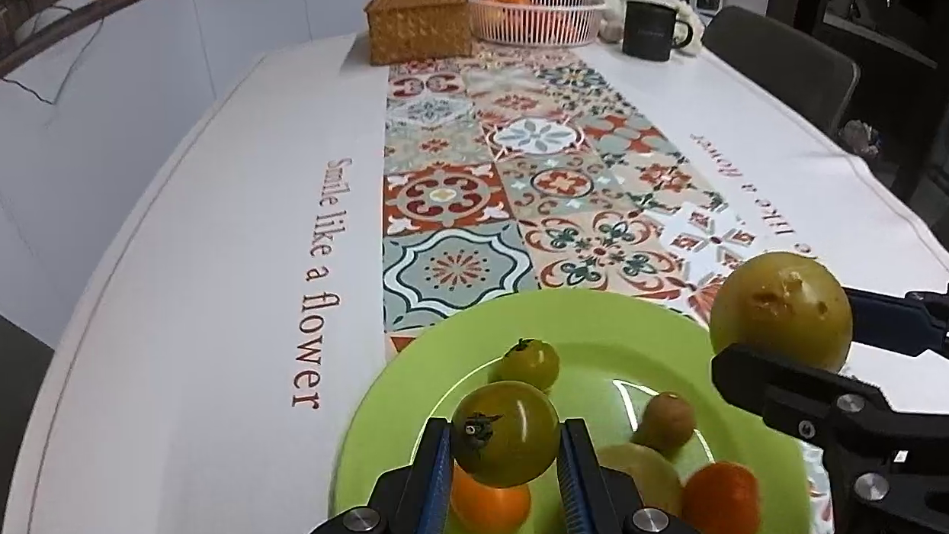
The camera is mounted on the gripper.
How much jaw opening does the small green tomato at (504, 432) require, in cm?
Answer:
2.6 centimeters
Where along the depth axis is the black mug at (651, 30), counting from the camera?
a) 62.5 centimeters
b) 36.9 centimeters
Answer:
a
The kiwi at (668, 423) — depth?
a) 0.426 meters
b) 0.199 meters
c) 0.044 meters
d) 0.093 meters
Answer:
b
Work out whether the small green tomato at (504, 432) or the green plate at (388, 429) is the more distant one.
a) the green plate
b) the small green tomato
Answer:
a
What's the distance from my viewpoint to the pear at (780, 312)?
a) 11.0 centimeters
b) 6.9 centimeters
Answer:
a
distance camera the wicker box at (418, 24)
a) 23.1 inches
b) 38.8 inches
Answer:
a
